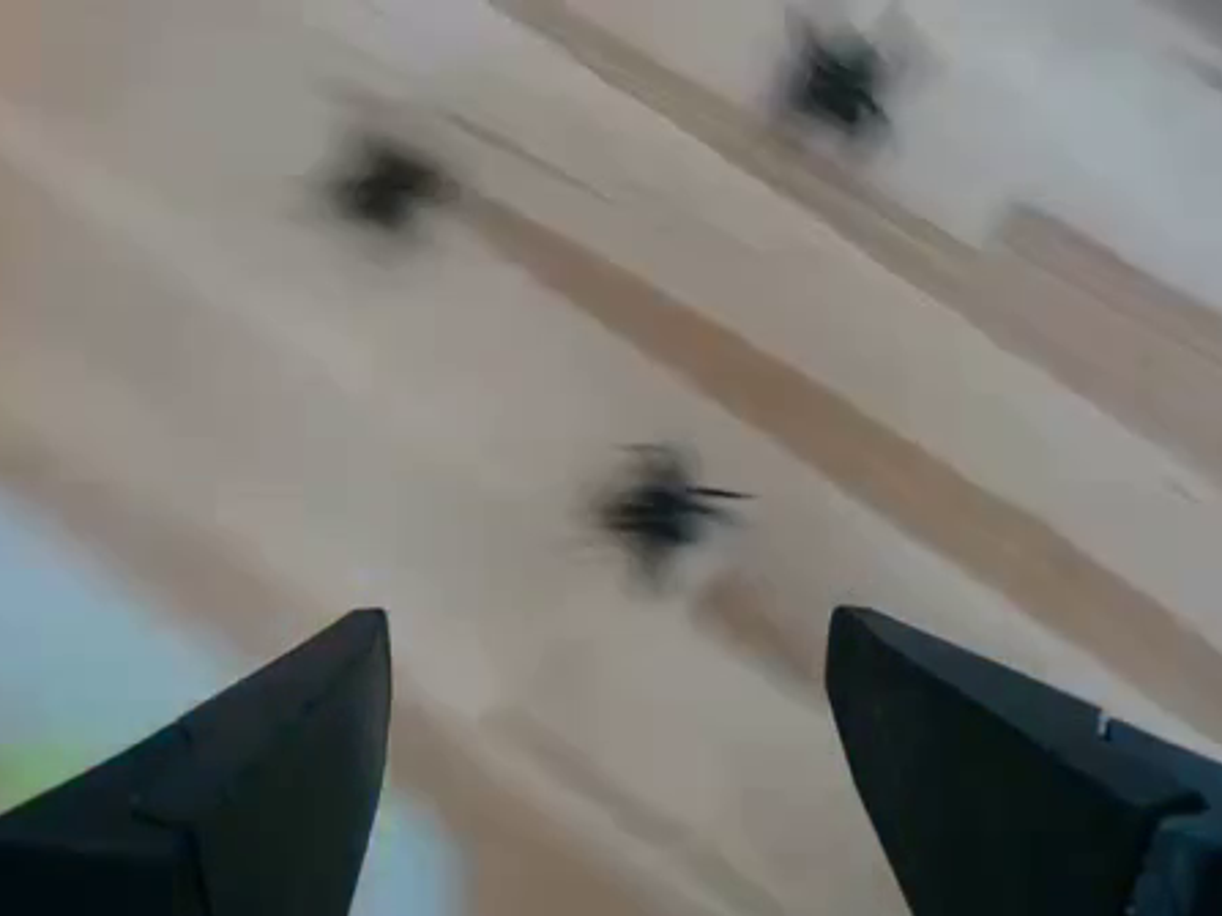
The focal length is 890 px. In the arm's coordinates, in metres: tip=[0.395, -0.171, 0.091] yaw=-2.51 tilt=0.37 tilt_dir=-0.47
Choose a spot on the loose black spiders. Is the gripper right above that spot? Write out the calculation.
Loose black spiders: pixel (665, 507)
Going straight down, the gripper lands at: (659, 560)
Gap right in the image ~ 0.002 m
Gap up in the image ~ 0.012 m
Image right, in the arm's axes = (cos(yaw), sin(yaw)) = (cos(-2.51), sin(-2.51)) = (-0.807, -0.590)
Image up, in the arm's axes = (-sin(yaw), cos(yaw)) = (0.590, -0.807)
Move = gap right * image right + gap up * image up = 0.002 * (-0.807, -0.590) + 0.012 * (0.590, -0.807) = (0.005, -0.011) m
Goal = tip + move = (0.395, -0.171) + (0.005, -0.011) = (0.400, -0.182) m
Distance to move = sqrt(0.005**2 + (-0.011)**2) = 0.012 m
Lined up (within 0.02 m)? 0.012 < 0.02, so yes
